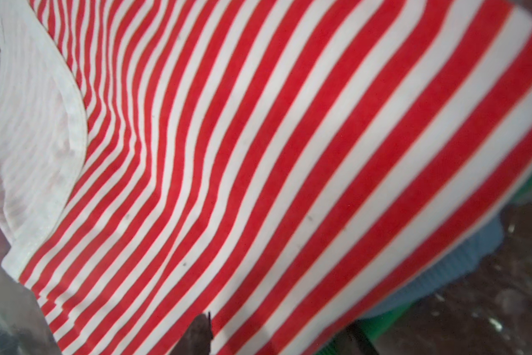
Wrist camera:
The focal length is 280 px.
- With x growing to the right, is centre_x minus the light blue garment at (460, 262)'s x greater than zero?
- No.
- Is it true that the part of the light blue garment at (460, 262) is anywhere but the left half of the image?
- Yes.
